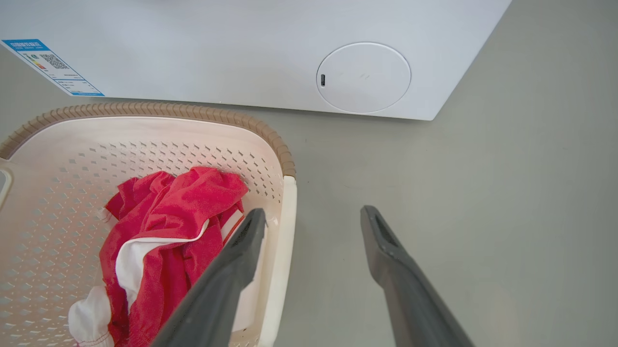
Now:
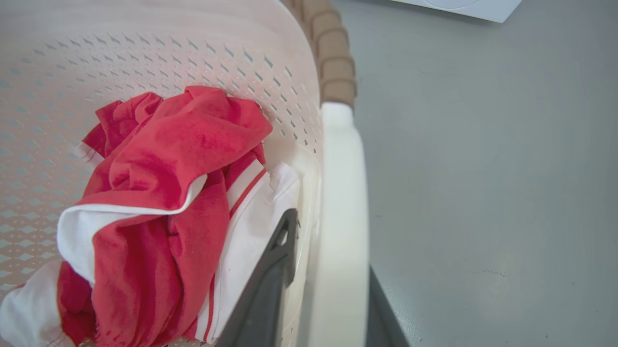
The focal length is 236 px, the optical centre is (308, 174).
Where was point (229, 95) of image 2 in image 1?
[222, 171]
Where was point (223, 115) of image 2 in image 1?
[219, 183]
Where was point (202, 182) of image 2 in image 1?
[207, 223]
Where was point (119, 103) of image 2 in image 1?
[136, 179]
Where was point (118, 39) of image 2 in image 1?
[153, 144]
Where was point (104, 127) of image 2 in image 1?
[123, 197]
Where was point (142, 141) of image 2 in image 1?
[171, 200]
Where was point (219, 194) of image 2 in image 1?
[216, 231]
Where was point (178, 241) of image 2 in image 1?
[191, 261]
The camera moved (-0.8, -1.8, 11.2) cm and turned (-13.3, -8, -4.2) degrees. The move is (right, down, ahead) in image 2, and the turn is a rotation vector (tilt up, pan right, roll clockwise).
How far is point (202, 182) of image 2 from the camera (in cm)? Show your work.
In image 1: (207, 223)
Lens distortion: small
With the camera's turn undone = (207, 223) rotated by (13.3, 8, 4.2) degrees = (244, 161)
Parallax in x = 244 - 202 = 42 px
Pixels from centre = 244 - 308 = -64 px
Depth = (focal length · move right - pixels from centre · move ahead) / parallax = (236 · (-0.8) - (-64) · 11.2) / 42 = (-188.8 - (-716.8)) / 42 = 528 / 42 = 12.6 cm
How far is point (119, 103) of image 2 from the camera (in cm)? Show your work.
In image 1: (136, 179)
Lens distortion: too large to triangulate
Depth ≈ 19.2 cm
